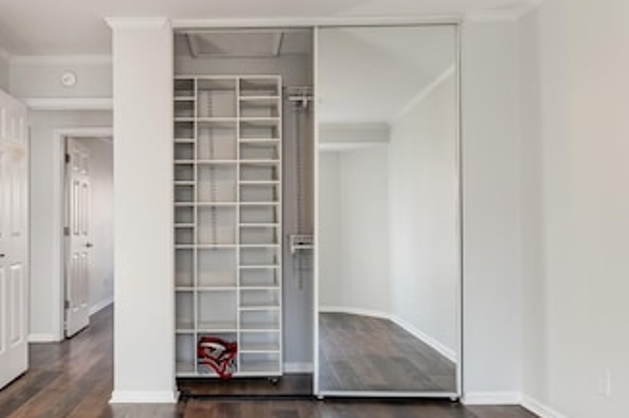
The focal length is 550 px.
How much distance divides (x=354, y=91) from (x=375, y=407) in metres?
2.10

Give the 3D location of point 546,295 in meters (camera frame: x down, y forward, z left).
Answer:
(0.53, 3.52, -1.36)

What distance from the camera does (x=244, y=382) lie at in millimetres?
4011

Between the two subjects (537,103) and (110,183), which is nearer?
(537,103)

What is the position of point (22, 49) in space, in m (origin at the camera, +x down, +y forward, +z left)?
(-1.28, 4.09, 2.33)

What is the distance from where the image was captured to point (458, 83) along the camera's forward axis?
3829 mm

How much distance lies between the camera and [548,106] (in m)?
3.52

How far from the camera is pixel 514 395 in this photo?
3.77 m

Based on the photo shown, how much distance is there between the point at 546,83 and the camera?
354 cm

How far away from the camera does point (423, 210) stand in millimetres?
3845

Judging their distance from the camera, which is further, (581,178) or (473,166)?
(473,166)

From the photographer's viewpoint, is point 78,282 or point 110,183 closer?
point 78,282

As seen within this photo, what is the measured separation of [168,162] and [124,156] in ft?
0.97

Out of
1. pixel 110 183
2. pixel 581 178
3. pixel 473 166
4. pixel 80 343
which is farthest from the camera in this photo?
pixel 110 183

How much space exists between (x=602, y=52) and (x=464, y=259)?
1.42 m

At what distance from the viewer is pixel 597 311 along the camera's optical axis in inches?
121

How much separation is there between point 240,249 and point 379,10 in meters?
1.93

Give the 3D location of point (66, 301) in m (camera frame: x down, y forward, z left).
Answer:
(0.96, 5.28, 2.57)

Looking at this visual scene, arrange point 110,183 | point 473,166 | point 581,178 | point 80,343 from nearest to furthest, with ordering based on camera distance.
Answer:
point 581,178 < point 473,166 < point 80,343 < point 110,183

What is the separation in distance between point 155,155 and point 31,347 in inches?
105

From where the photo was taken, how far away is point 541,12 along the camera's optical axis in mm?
3607

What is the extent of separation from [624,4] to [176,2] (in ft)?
7.78

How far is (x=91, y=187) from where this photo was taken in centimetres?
635
